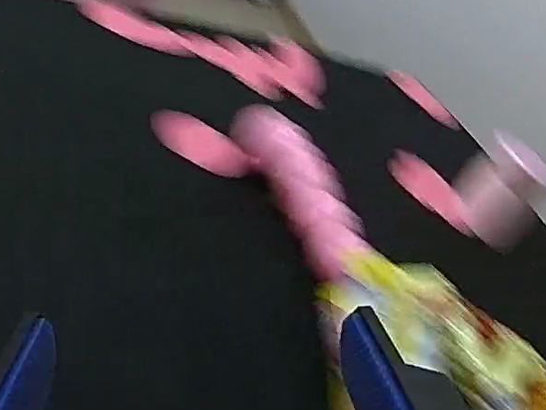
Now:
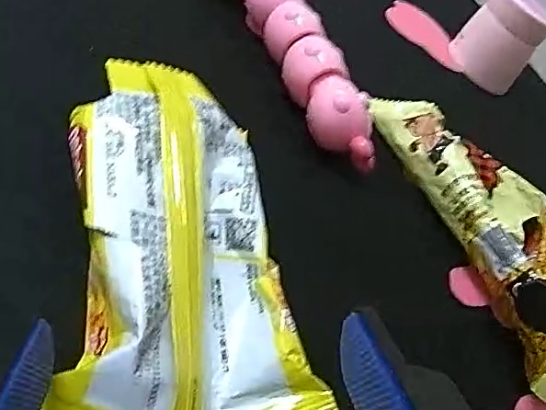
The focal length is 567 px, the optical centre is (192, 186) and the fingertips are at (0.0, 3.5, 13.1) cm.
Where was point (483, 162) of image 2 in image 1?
[487, 323]
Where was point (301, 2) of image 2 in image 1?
[325, 189]
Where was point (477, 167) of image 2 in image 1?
[480, 329]
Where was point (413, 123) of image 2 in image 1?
[423, 294]
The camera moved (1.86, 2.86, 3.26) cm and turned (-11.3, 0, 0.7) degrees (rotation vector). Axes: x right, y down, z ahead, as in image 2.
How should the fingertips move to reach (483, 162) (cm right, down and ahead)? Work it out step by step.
In image 1: (487, 323)
Lens distortion: too large to triangulate
Depth ≈ 23.5 cm
Right of the camera ≈ 13.4 cm
Down from the camera ≈ -1.1 cm
Offset = (right, down, depth) - fingertips = (13.4, -1.1, 23.5) - (0.0, 3.5, 13.1) = (13.4, -4.6, 10.4) cm
Between the fingers? no
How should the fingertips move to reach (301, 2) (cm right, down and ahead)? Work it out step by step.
In image 1: (325, 189)
Lens distortion: too large to triangulate
Depth ≈ 25.0 cm
Right of the camera ≈ 5.1 cm
Down from the camera ≈ -8.5 cm
Offset = (right, down, depth) - fingertips = (5.1, -8.5, 25.0) - (0.0, 3.5, 13.1) = (5.1, -12.0, 11.9) cm
Between the fingers? no
